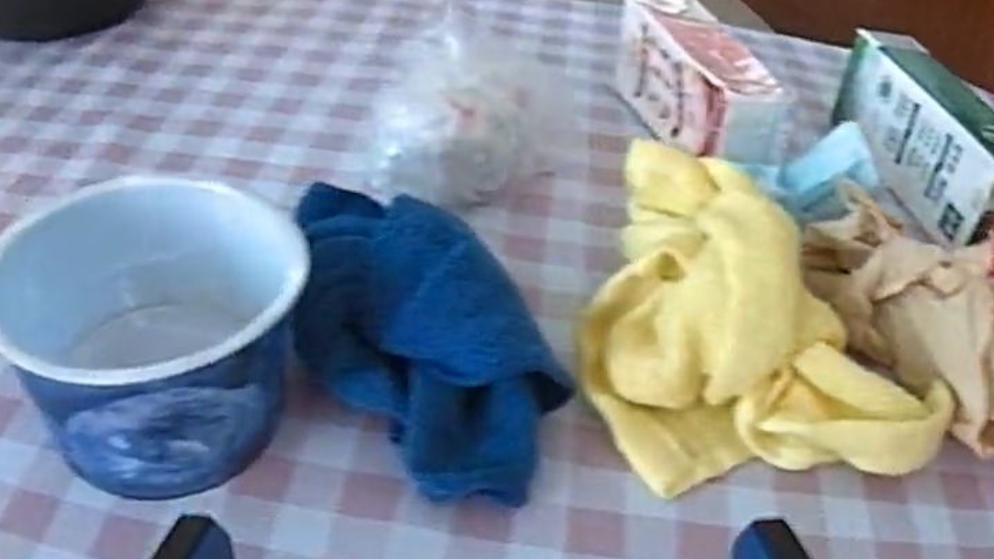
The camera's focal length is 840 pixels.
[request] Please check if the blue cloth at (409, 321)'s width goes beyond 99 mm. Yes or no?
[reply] no
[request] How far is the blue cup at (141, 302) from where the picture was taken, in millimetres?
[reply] about 243 mm
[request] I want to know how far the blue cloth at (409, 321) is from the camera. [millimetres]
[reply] about 212 mm
